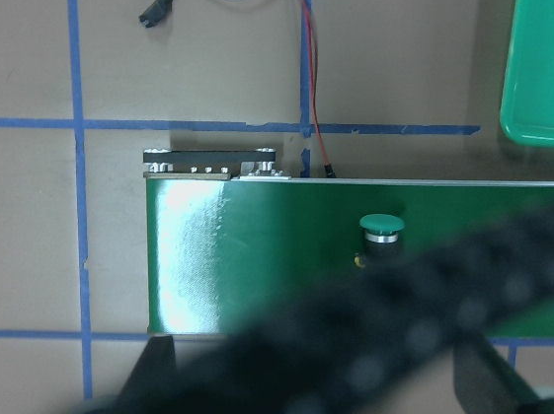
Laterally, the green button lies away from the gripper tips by 7.7 cm right.
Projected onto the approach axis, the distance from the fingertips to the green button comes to 24.7 cm.
